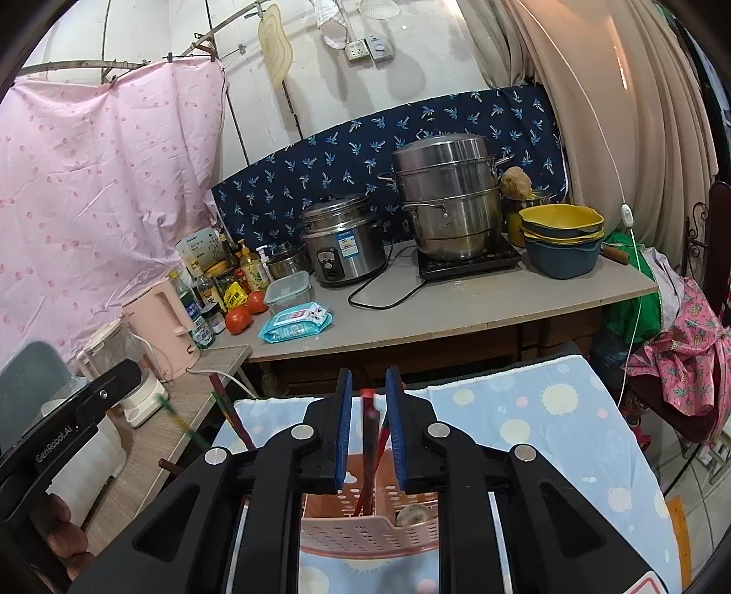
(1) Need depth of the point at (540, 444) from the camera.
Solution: 292 mm
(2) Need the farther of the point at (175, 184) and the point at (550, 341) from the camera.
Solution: The point at (175, 184)
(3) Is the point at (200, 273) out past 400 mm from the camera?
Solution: Yes
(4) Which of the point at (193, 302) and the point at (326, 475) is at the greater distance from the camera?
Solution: The point at (193, 302)
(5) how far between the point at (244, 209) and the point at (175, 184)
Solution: 343 mm
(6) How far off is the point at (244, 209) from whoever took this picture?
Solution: 1108 mm
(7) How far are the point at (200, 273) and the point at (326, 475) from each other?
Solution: 1019 mm
